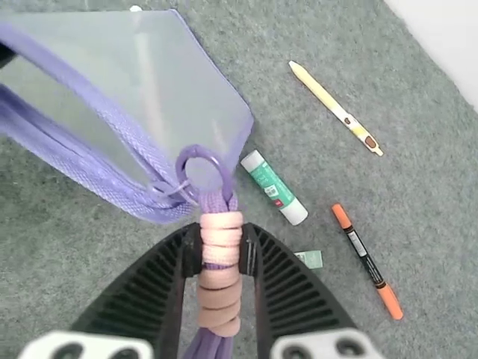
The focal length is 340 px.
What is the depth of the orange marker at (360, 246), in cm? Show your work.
Actual size ≈ 13.6 cm
Edges: (336, 203), (400, 318)
Size in the image = √((400 - 336)² + (318 - 203)²) = 132 px
Depth = focal length · actual size / size in the image = 340 · 13.6 / 132 = 35.0 cm
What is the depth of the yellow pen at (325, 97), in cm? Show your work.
Actual size ≈ 14.5 cm
Edges: (289, 61), (382, 154)
Size in the image = √((382 - 289)² + (154 - 61)²) = 132 px
Depth = focal length · actual size / size in the image = 340 · 14.5 / 132 = 37.3 cm
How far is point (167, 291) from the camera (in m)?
0.10
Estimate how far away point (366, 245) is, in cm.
35.7
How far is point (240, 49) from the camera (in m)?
0.34
